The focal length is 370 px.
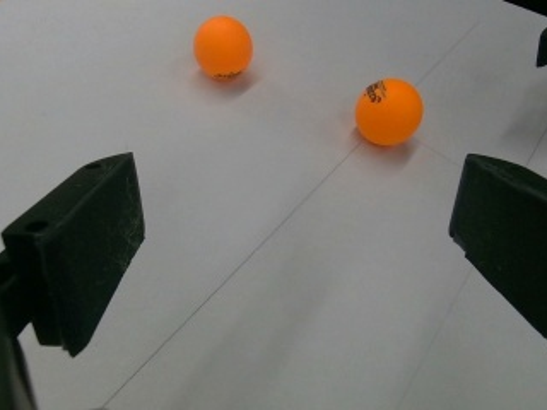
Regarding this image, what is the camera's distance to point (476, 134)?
0.26m

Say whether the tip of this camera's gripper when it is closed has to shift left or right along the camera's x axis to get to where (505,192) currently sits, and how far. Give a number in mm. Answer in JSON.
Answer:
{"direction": "right", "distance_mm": 46}

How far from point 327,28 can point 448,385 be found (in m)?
0.28

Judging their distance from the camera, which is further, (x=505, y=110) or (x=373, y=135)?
(x=505, y=110)

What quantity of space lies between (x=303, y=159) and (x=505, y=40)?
249mm

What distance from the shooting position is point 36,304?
6.7 cm

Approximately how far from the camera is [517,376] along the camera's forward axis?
166 mm

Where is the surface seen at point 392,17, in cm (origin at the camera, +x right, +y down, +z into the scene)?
(10.9, -17.1, 33.7)

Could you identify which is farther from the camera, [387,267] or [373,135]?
[373,135]

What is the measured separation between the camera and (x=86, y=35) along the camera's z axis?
281 mm

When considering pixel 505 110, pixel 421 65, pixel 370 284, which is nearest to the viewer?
pixel 370 284

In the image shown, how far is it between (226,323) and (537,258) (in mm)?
127

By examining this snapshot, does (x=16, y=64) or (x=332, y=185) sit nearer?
(x=332, y=185)

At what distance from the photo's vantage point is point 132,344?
0.16m

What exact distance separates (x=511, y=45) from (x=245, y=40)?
9.81 inches

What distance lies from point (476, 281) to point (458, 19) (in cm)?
27.3

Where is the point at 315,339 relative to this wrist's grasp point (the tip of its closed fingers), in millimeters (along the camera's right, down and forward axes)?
(14, 65, 60)

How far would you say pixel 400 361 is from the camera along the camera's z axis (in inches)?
6.51

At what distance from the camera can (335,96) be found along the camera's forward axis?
265mm

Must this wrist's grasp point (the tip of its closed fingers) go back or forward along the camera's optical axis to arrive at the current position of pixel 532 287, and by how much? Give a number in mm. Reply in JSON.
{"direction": "back", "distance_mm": 33}

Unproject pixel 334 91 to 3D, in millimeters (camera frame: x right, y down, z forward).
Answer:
(44, -82, 268)

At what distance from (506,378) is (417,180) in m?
0.11

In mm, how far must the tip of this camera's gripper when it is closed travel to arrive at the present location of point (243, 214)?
97

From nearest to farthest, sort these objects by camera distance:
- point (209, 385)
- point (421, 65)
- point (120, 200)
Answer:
1. point (120, 200)
2. point (209, 385)
3. point (421, 65)

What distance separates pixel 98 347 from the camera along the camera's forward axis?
156mm

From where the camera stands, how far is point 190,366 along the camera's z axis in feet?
0.51

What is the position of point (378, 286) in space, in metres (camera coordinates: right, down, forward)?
(0.053, 0.041, 0.185)
